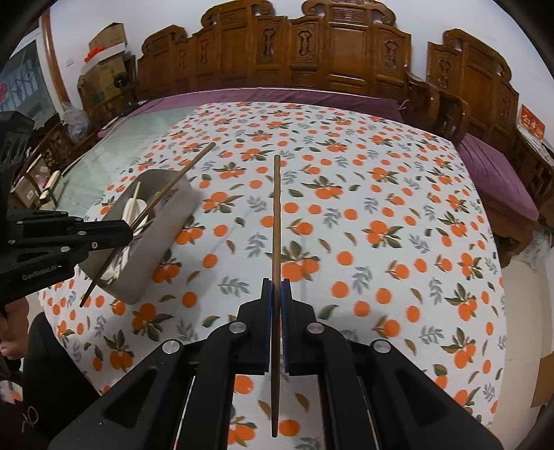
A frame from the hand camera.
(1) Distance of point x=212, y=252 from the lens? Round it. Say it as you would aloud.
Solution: twenty-seven centimetres
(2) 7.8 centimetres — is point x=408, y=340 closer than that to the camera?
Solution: no
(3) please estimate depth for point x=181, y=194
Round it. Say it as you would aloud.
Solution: twenty-eight centimetres
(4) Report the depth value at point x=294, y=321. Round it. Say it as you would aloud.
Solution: nine centimetres
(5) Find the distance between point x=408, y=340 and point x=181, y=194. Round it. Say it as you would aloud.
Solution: thirty-five centimetres
